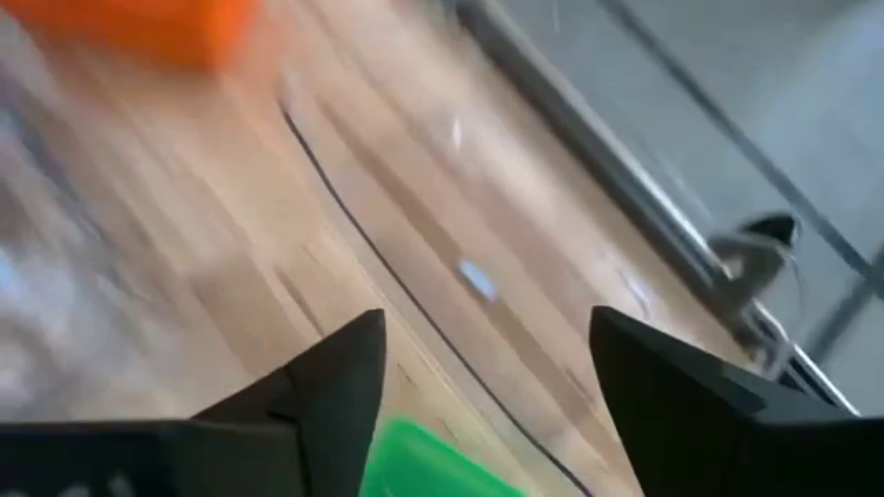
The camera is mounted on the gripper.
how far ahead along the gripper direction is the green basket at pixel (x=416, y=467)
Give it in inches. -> I'd say 2.9 in.
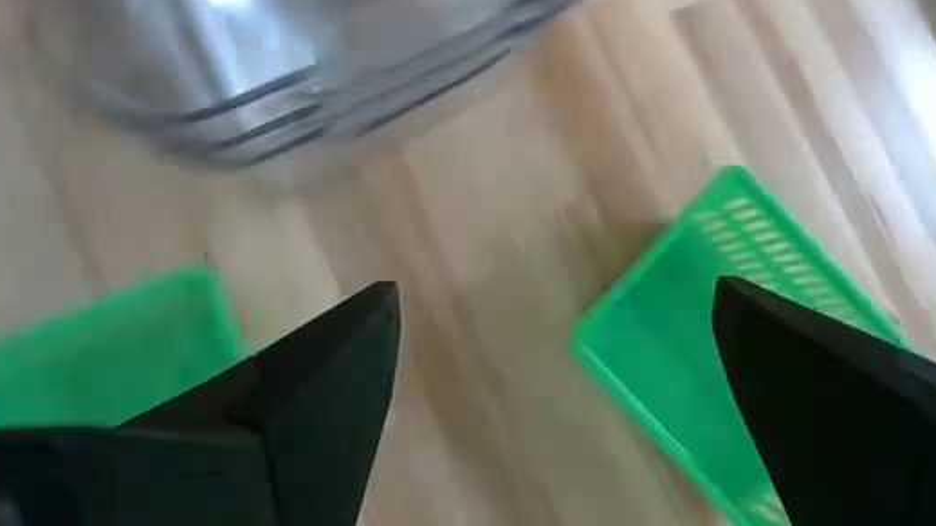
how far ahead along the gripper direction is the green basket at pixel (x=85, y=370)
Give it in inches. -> I'd say 4.5 in.
